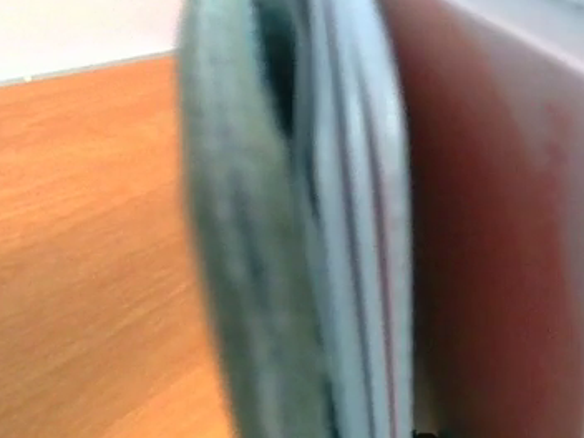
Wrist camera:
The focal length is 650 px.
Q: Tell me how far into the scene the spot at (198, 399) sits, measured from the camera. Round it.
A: 44cm
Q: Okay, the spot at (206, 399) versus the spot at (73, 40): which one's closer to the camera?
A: the spot at (206, 399)
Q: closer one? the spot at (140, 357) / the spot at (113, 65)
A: the spot at (140, 357)
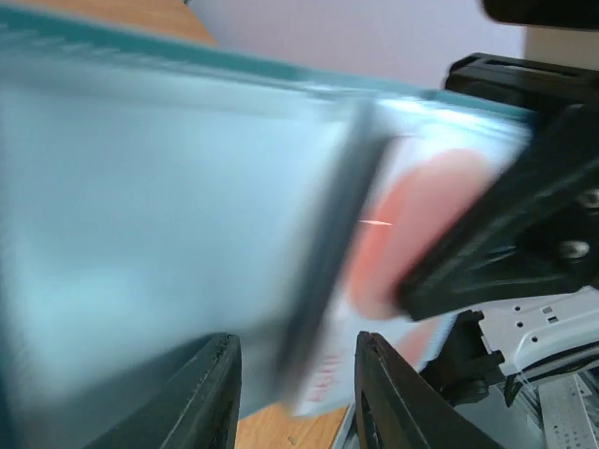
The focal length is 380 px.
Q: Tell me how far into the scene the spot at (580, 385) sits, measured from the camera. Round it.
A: 80cm
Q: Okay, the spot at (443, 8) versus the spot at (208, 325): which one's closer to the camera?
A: the spot at (208, 325)
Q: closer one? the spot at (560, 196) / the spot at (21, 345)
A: the spot at (21, 345)
